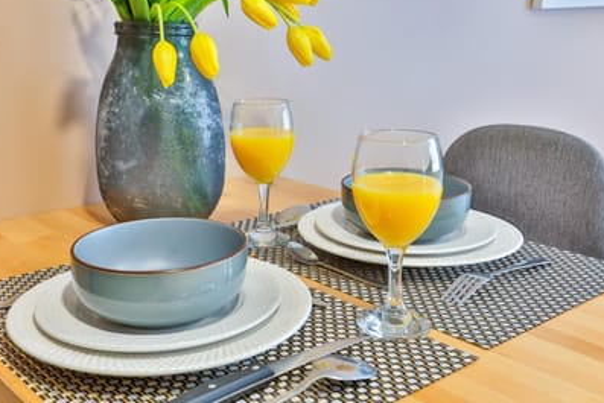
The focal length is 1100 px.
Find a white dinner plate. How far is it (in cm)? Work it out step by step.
Position in the image: (165, 359)
Endpoints: (19, 347), (308, 317)
Apparent span = √((308 - 19)² + (347 - 317)²) = 291 px
Actual span ≈ 25.8 cm
Distance = focal length · actual span / apparent span = 1100 · 25.8 / 291 = 97.5 cm
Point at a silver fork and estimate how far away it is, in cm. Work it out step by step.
Position in the image: (483, 279)
Endpoints: (441, 297), (546, 259)
Apparent span = √((546 - 441)² + (297 - 259)²) = 112 px
Actual span ≈ 11.7 cm
Distance = focal length · actual span / apparent span = 1100 · 11.7 / 112 = 114.9 cm
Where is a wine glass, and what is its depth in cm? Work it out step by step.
Position in the image: (396, 213)
Endpoints: (393, 336), (399, 130)
Apparent span = √((399 - 393)² + (336 - 130)²) = 206 px
Actual span ≈ 19.8 cm
Distance = focal length · actual span / apparent span = 1100 · 19.8 / 206 = 105.7 cm
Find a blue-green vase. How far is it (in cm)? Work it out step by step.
Position in the image: (157, 131)
Endpoints: (146, 23), (168, 216)
Apparent span = √((168 - 146)² + (216 - 23)²) = 194 px
Actual span ≈ 23.6 cm
Distance = focal length · actual span / apparent span = 1100 · 23.6 / 194 = 133.8 cm
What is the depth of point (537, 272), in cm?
121.5
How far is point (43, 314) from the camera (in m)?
1.02
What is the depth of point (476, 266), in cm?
123.0
